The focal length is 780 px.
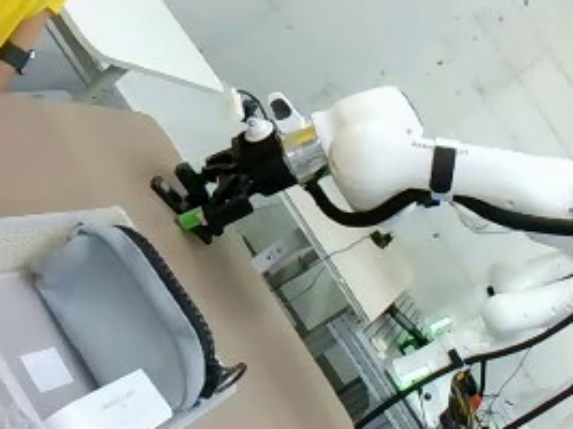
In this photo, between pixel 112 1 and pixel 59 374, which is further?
pixel 112 1

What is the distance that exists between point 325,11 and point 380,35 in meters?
0.29

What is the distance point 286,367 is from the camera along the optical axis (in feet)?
3.43

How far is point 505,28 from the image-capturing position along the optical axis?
3374 millimetres

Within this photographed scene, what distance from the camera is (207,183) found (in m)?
1.06

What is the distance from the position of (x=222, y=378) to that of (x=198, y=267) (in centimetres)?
35.1

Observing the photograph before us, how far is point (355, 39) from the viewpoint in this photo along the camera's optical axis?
140.66 inches

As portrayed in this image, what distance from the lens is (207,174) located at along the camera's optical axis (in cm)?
106.4

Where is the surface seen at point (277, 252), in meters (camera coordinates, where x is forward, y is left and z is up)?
(2.219, 0.023, -0.106)

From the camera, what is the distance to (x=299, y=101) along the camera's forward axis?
366.1 cm

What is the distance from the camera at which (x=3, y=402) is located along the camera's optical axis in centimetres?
46.9

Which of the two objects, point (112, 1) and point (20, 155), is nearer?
point (20, 155)

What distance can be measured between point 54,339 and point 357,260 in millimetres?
1547

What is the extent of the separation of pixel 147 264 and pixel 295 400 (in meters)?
0.42

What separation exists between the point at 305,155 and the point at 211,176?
5.43 inches

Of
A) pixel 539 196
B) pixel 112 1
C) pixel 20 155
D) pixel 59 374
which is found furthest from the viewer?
pixel 112 1

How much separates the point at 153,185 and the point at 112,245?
1.259 feet

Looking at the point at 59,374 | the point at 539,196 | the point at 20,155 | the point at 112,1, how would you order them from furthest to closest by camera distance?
the point at 112,1, the point at 539,196, the point at 20,155, the point at 59,374

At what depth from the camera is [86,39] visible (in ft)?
4.02

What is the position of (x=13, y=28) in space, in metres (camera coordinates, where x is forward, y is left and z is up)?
(0.799, 0.290, 0.210)

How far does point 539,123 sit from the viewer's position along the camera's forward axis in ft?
10.98

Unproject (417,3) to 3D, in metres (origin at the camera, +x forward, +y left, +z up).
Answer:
(3.480, -0.614, 0.978)
